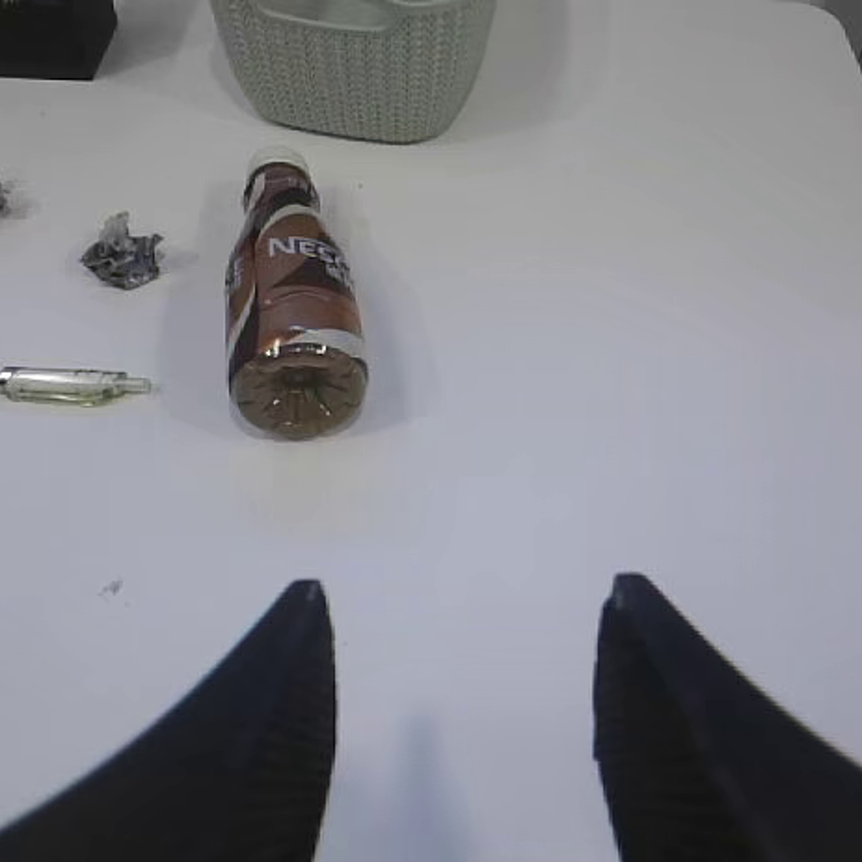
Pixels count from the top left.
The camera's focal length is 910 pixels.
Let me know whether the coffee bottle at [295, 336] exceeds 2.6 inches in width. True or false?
False.
